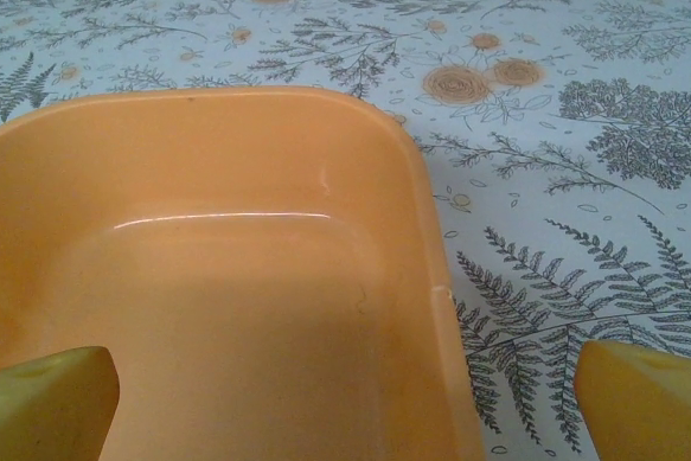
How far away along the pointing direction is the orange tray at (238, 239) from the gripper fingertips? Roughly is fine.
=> 109 mm in the pointing direction.
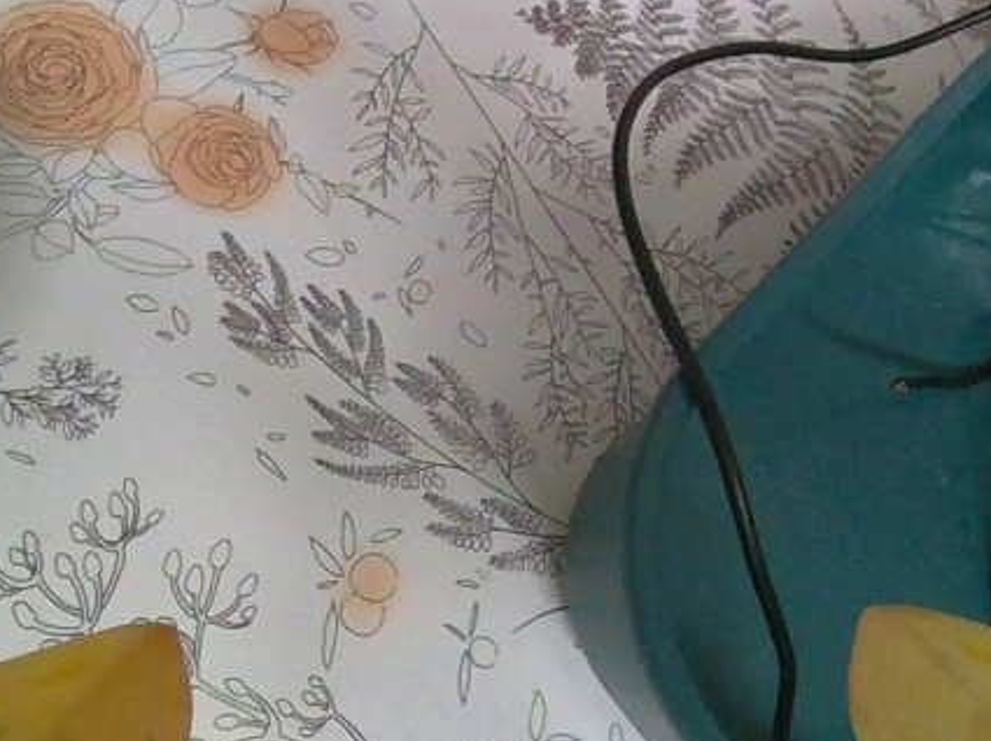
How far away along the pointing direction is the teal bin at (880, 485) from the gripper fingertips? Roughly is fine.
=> 129 mm in the pointing direction.
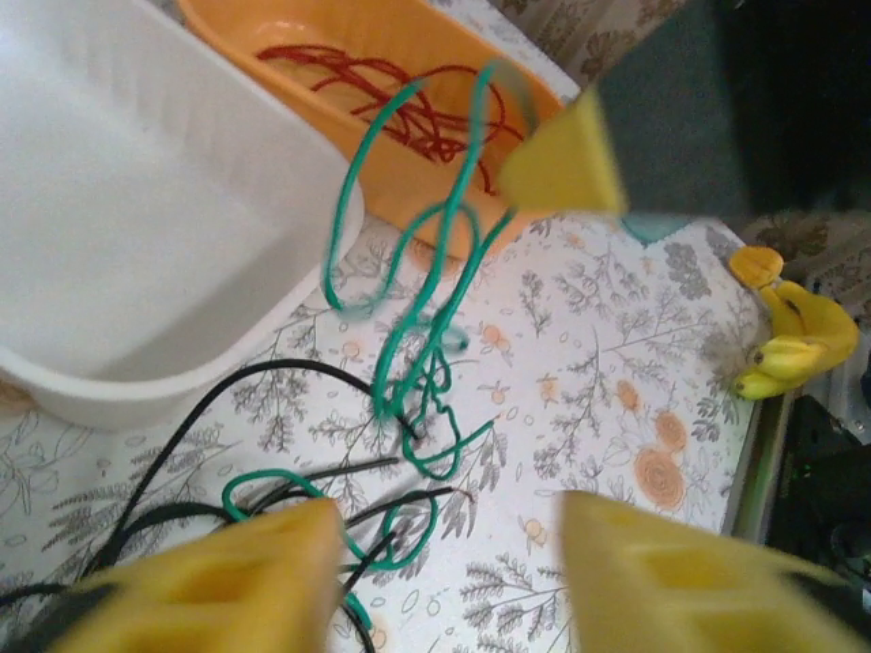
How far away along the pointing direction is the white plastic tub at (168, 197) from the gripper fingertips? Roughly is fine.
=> 205 mm in the pointing direction.
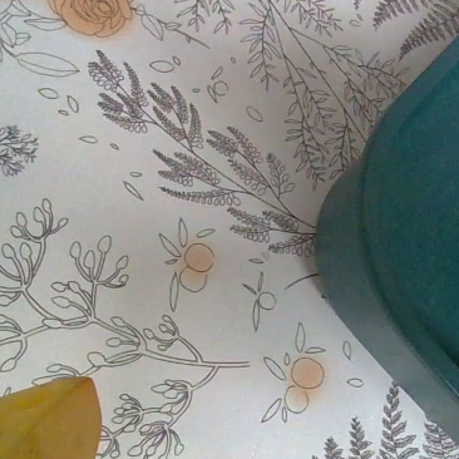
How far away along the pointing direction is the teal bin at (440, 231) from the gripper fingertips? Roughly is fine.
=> 113 mm in the pointing direction.
